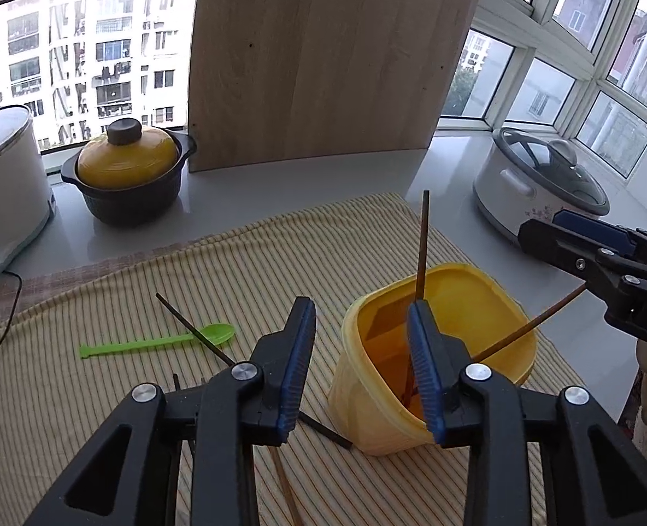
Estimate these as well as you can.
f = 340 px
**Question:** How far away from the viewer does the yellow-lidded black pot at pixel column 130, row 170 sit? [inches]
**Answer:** It's roughly 13.8 inches from the lens.

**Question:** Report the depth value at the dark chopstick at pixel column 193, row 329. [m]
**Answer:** Close to 0.318 meters.

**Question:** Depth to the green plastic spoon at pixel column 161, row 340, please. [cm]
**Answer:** Depth: 30.8 centimeters.

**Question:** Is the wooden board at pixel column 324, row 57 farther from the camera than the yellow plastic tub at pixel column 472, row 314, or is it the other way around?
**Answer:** The wooden board is the more distant one.

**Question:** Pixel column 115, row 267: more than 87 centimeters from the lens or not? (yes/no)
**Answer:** no

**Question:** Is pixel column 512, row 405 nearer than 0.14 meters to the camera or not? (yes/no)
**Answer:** yes

